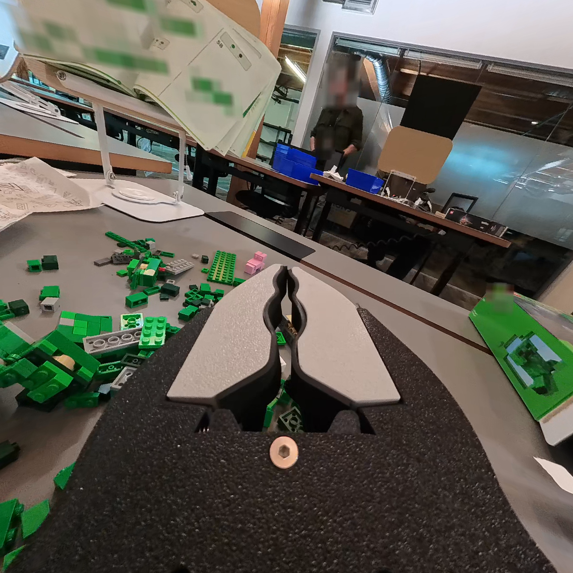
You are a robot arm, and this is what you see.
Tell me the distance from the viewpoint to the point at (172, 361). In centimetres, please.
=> about 7.2 cm
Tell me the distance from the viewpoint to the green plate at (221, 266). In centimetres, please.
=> about 34.3 cm
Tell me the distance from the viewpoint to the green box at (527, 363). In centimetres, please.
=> about 29.7 cm
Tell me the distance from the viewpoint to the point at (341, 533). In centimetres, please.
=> about 4.0 cm
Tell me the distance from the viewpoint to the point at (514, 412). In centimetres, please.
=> about 26.2 cm
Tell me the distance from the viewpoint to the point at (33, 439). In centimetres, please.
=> about 12.5 cm
